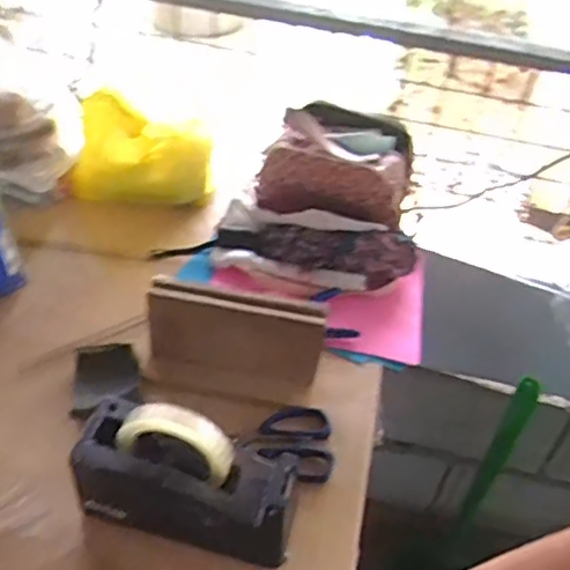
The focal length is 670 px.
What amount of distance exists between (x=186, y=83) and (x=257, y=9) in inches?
7.87

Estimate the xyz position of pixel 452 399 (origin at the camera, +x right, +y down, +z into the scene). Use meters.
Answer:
(0.344, 0.235, 1.376)

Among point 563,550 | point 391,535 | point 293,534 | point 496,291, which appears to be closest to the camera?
point 563,550

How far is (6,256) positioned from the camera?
82.9 cm

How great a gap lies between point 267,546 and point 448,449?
3.084 ft

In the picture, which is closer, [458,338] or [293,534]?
[293,534]

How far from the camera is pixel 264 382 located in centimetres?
77.8

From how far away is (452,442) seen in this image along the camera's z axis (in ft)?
4.76

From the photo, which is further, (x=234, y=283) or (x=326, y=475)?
(x=234, y=283)

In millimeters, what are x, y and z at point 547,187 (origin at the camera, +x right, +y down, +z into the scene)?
(447, -166, 1134)

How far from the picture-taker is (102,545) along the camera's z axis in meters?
0.63

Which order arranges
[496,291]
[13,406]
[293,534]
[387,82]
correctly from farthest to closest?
[496,291], [387,82], [13,406], [293,534]

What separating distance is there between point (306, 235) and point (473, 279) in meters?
0.39

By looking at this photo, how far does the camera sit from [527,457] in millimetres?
1433

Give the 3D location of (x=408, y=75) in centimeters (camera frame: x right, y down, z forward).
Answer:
(18.8, -31.9, 100.5)

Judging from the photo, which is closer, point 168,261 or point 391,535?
point 168,261

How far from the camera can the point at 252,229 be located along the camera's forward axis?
0.96 meters

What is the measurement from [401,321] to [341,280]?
10.0 cm

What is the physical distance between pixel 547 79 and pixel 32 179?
0.78m

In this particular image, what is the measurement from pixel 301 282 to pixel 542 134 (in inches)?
18.16

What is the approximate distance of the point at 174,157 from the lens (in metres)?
0.95

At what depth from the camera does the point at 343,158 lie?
917 millimetres

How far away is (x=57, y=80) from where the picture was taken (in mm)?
1084
